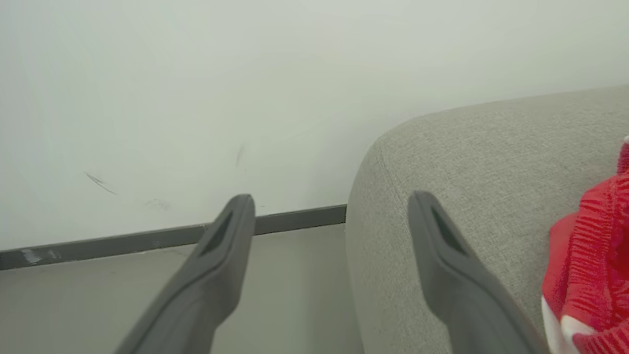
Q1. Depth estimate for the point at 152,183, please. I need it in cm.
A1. 74.0 cm.

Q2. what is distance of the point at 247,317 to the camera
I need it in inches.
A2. Approximately 25.9 in.

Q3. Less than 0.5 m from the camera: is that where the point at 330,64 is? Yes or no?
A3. no

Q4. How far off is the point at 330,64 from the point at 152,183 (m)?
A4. About 0.402 m apart.

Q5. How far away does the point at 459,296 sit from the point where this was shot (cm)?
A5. I'd say 7.8 cm.

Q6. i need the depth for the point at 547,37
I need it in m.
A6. About 0.665 m from the camera.

